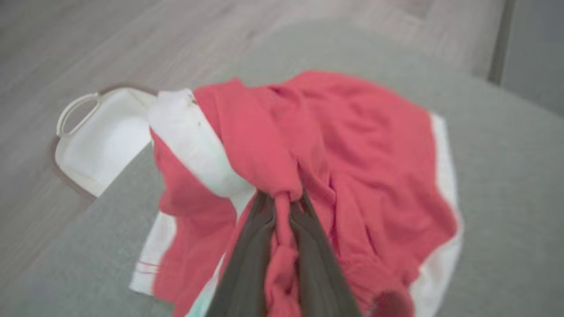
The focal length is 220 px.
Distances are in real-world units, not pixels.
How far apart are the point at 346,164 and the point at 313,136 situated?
3.2 centimetres

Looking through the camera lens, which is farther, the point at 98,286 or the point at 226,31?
the point at 226,31

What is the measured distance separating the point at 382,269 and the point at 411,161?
7.7 cm

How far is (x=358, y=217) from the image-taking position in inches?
4.83

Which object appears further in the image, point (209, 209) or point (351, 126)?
point (351, 126)

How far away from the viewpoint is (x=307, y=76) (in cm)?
18.4

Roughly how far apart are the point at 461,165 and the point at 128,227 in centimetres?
24.9

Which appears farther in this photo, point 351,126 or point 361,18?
point 361,18

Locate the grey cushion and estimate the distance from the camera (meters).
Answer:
(506, 197), 0.150 meters

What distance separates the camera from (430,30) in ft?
2.539

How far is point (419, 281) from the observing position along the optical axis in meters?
0.121

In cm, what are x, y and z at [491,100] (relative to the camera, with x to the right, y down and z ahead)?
(19.9, -6.4, 19.5)

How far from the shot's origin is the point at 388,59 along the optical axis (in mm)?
214

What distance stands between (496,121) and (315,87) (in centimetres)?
16.4

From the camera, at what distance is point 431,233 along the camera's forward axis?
13.2 centimetres

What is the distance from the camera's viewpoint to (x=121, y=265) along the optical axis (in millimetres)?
136

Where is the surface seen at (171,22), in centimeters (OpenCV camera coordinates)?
(-39.9, -52.8, 76.0)

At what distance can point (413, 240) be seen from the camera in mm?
130
